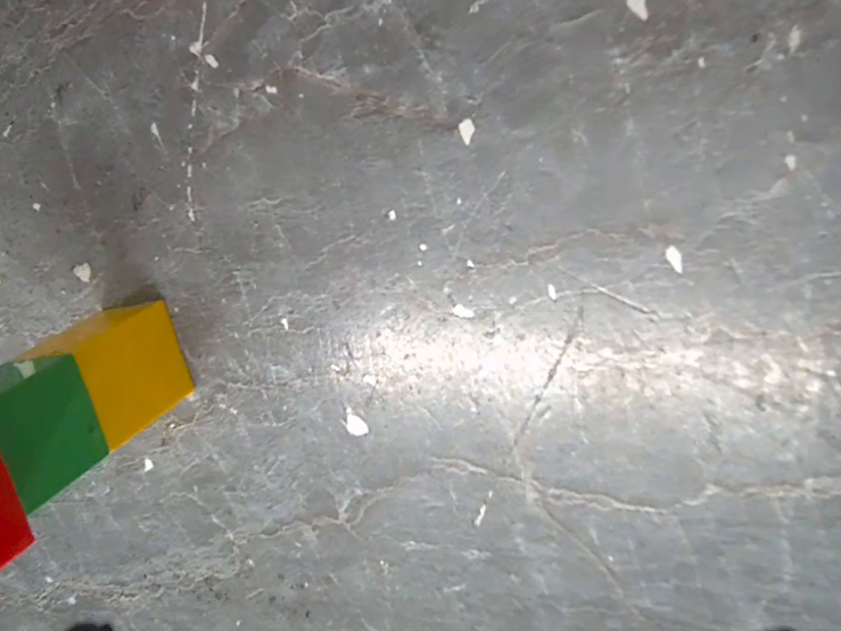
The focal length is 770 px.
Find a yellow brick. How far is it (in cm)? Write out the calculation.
Position in the image: (122, 347)
Endpoints: (86, 322), (155, 419)
Apparent size = √((155 - 86)² + (419 - 322)²) = 119 px
Actual size ≈ 3.6 cm
Distance from the camera = focal length × actual size / apparent size = 770 × 3.6 / 119 = 23.3 cm
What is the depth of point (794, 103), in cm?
16.5
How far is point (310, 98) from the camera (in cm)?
21.4
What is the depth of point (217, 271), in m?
0.25
